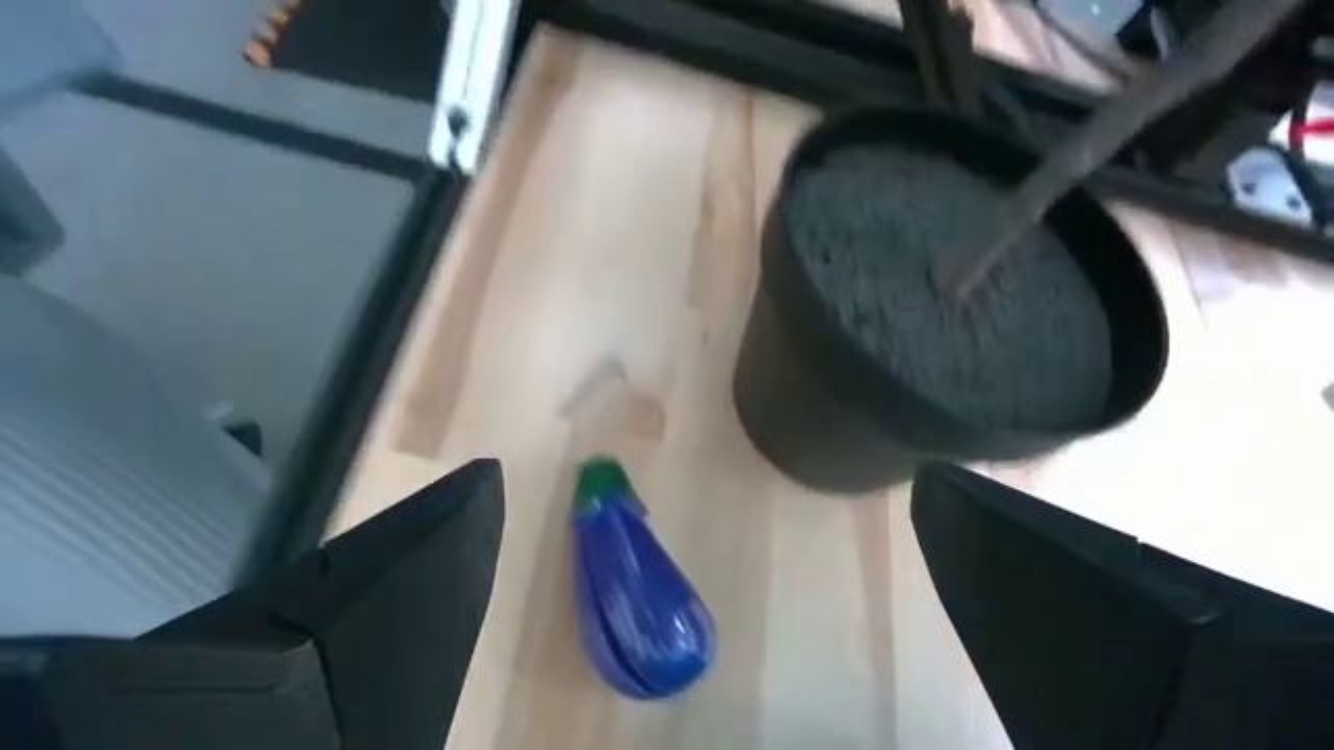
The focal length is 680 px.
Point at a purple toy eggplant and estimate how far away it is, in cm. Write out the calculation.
Pixel: (636, 594)
Edges: (571, 507), (683, 690)
Size in the image = √((683 − 571)² + (690 − 507)²) = 215 px
Real size ≈ 6.0 cm
Distance from the camera = focal length × real size ÷ size in the image = 680 × 6.0 ÷ 215 = 19.0 cm
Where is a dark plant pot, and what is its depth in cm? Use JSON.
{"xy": [949, 336], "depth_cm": 18.6}
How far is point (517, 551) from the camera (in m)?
0.217
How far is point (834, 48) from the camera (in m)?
0.375
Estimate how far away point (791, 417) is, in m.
0.217
